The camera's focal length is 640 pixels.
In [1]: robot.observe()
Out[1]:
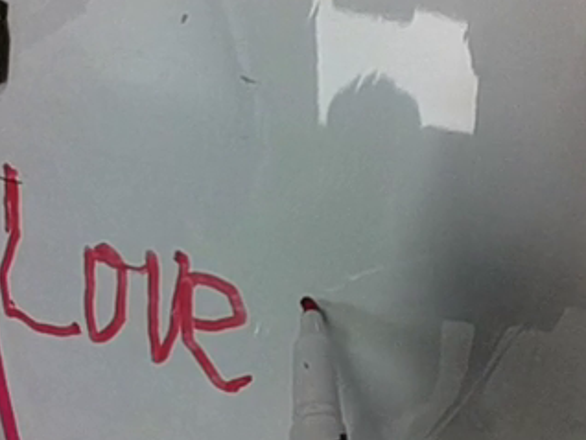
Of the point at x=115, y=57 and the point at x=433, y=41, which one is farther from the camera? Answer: point at x=115, y=57
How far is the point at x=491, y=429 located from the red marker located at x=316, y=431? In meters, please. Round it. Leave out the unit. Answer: 0.05
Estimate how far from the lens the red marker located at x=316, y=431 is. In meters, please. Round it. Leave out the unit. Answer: 0.10
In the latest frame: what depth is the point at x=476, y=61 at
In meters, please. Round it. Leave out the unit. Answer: 0.11
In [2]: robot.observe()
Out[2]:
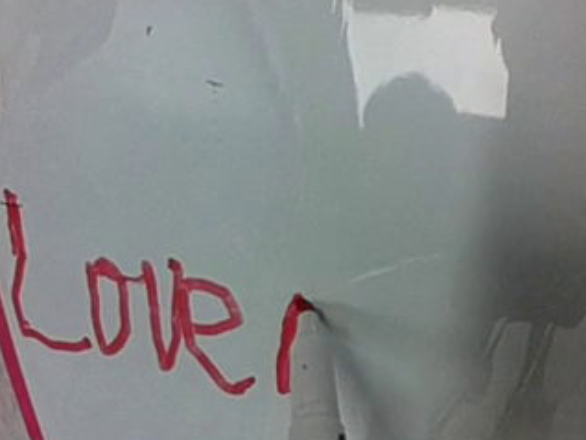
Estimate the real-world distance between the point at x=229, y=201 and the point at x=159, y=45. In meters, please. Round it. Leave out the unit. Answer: 0.04
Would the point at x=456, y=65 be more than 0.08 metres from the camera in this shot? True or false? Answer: true
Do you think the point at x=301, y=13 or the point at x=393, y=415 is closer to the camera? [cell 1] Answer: point at x=301, y=13
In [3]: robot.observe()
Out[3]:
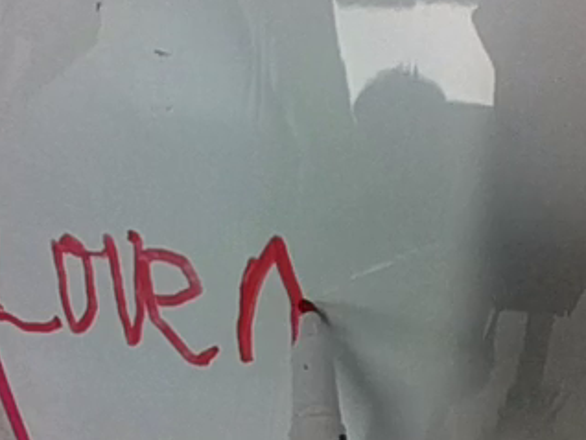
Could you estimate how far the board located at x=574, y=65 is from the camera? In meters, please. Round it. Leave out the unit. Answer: 0.10
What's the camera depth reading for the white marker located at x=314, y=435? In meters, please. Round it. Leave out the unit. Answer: 0.10
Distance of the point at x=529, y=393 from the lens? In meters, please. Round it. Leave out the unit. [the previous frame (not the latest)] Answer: 0.12
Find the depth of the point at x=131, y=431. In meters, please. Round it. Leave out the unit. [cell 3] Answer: 0.17
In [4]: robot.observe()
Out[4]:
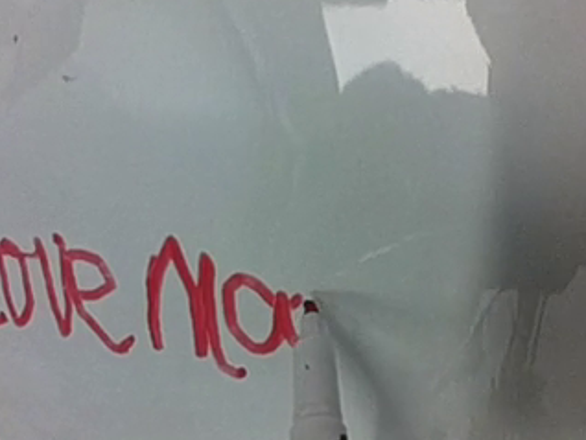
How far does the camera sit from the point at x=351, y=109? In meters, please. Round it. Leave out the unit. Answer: 0.12
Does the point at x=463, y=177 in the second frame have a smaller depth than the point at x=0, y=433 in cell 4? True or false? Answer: true
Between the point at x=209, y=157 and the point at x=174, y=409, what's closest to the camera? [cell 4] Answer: point at x=209, y=157
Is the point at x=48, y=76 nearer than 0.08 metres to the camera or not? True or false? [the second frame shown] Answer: false
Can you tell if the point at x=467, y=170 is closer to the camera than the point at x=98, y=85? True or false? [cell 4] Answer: true
